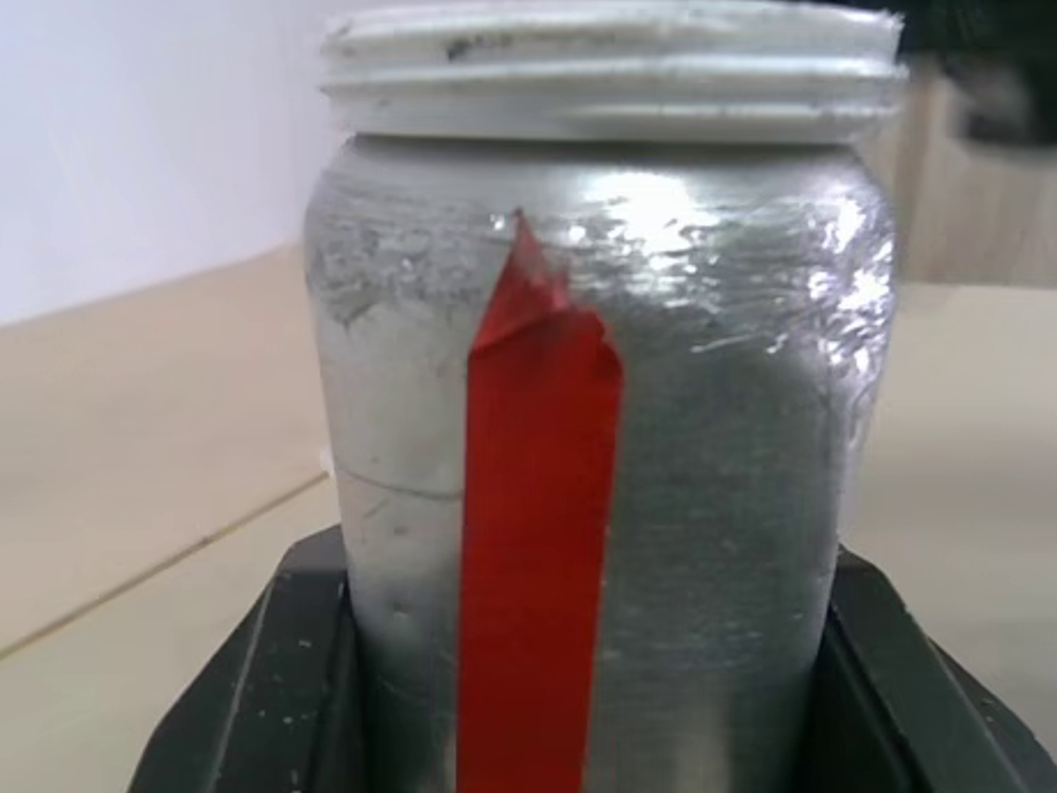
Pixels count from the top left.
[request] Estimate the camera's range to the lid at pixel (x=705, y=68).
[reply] The depth is 5.5 cm.
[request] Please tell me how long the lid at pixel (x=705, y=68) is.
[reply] 3.9 cm, roughly.
